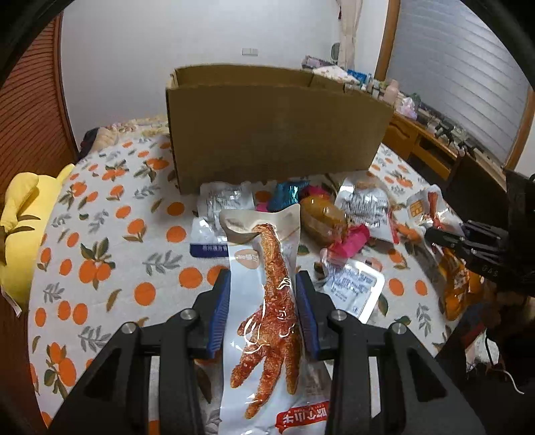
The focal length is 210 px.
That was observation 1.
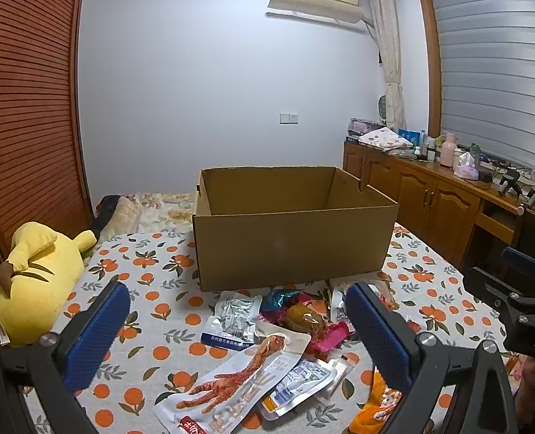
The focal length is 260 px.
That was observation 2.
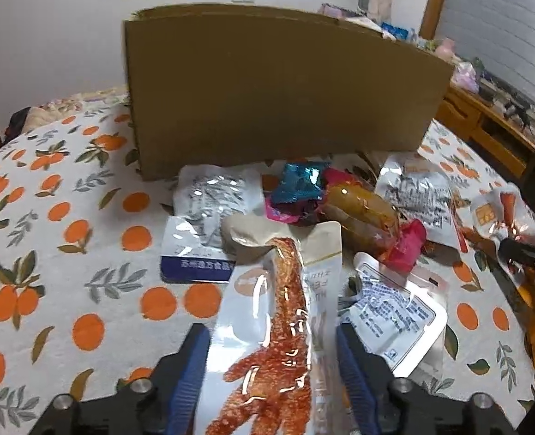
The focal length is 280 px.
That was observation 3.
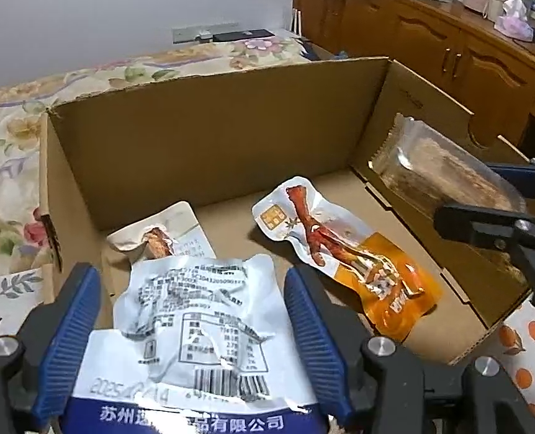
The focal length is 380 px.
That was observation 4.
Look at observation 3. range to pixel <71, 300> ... 12.8 centimetres
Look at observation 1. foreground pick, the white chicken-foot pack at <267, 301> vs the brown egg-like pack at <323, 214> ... the white chicken-foot pack
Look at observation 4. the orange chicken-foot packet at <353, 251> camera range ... 30.2 centimetres
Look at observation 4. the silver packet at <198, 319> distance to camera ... 10.3 centimetres
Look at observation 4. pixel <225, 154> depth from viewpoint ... 31.3 centimetres
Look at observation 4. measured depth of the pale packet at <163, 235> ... 28.3 centimetres
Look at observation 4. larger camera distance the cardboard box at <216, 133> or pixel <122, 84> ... pixel <122, 84>
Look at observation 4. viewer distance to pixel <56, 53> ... 158.4 centimetres
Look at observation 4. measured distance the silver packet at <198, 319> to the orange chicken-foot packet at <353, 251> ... 21.7 centimetres
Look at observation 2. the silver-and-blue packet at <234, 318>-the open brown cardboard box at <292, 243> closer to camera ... the silver-and-blue packet
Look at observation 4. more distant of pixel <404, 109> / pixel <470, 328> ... pixel <404, 109>
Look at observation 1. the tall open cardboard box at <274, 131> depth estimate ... 20.2 centimetres
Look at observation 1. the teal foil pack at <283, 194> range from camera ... 21.2 centimetres
